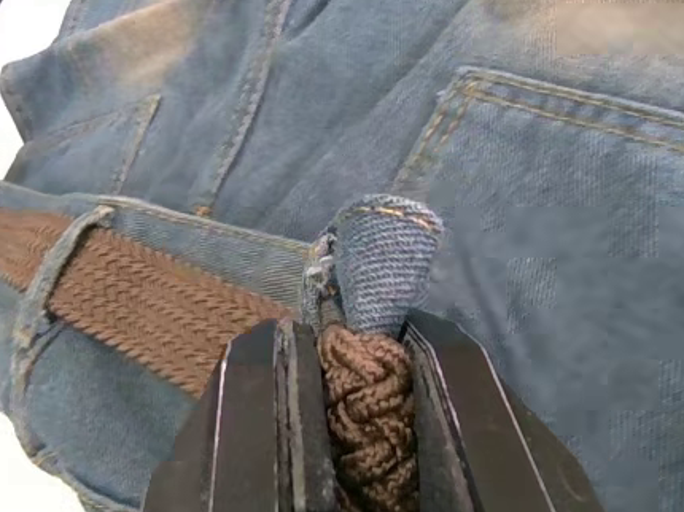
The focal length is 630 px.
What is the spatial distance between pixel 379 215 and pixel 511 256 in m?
0.06

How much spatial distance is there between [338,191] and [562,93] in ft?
0.22

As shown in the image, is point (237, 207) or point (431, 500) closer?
point (431, 500)

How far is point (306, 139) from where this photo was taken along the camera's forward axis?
0.21 m

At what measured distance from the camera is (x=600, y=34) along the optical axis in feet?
0.51

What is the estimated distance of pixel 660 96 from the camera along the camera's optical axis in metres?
0.14

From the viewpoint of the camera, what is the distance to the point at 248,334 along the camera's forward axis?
81mm

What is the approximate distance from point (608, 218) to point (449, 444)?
85 mm

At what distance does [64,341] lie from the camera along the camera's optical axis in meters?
0.18

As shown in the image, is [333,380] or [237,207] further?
[237,207]

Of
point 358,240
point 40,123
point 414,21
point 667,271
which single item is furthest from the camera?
point 40,123

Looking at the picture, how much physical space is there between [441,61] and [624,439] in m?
0.12

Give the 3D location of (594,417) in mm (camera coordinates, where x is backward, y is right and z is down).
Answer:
(-118, 47, 30)

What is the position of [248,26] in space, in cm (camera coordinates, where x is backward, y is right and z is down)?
(-26.5, -4.0, -9.9)

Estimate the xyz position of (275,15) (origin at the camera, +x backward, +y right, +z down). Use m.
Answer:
(-0.252, -0.027, -0.098)

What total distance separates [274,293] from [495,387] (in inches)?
4.18

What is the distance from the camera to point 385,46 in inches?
7.95

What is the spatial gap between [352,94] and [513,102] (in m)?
0.06

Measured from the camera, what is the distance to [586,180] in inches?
5.50

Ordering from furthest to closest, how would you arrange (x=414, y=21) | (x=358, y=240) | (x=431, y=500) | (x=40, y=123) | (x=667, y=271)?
(x=40, y=123), (x=414, y=21), (x=667, y=271), (x=358, y=240), (x=431, y=500)

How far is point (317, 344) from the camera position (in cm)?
8.3

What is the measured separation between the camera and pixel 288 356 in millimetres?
77

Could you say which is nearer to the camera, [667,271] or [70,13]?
[667,271]
